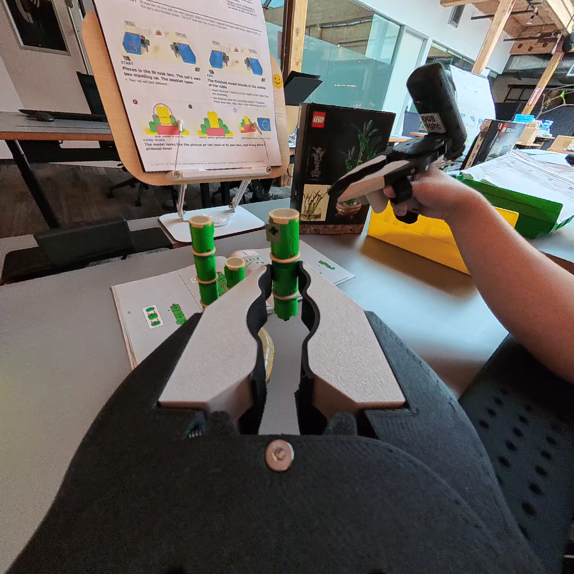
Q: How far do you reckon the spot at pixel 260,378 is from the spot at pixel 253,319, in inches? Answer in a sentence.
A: The direct distance between the spot at pixel 260,378 and the spot at pixel 253,319 works out to 1.0 in.
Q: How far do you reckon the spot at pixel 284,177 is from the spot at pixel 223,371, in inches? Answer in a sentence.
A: The direct distance between the spot at pixel 284,177 and the spot at pixel 223,371 works out to 141.1 in.
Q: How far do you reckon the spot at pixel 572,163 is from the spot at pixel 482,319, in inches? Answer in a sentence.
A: The direct distance between the spot at pixel 572,163 and the spot at pixel 482,319 works out to 34.2 in.
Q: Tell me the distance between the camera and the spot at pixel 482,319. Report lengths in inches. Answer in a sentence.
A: The z-distance from the camera to the spot at pixel 482,319 is 16.1 in.
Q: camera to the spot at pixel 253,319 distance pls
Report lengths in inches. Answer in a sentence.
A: The estimated depth of the spot at pixel 253,319 from the camera is 3.8 in.
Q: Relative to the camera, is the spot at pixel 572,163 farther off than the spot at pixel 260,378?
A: Yes.
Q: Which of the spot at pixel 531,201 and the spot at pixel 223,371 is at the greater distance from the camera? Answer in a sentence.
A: From the camera's viewpoint, the farther of the spot at pixel 531,201 and the spot at pixel 223,371 is the spot at pixel 531,201.
